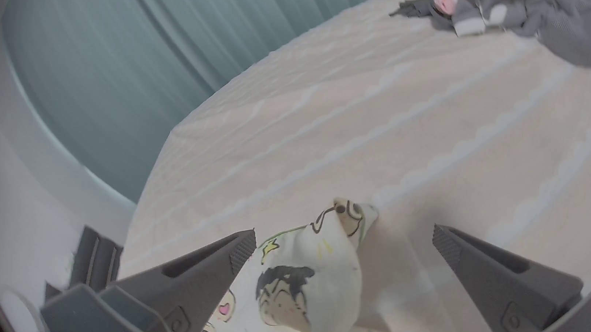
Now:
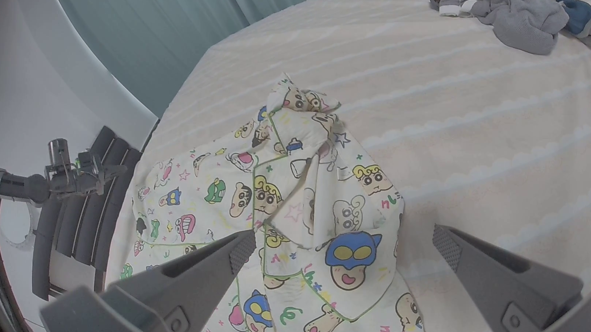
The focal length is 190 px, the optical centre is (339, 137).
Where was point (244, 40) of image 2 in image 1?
[201, 120]
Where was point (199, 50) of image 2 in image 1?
[166, 130]
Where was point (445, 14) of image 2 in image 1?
[466, 33]
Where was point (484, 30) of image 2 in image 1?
[535, 47]
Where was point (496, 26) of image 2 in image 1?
[550, 39]
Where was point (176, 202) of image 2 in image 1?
out of view
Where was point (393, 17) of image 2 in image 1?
[394, 53]
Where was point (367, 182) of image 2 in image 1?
out of view
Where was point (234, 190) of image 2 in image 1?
out of view
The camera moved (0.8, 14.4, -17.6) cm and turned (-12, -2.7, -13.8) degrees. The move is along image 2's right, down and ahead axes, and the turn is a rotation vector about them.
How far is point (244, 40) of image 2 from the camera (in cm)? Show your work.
In image 1: (201, 120)
Lens distortion: too large to triangulate
Depth ≈ 74.6 cm
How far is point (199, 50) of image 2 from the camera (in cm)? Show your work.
In image 1: (166, 130)
Lens distortion: too large to triangulate
Depth ≈ 128.8 cm
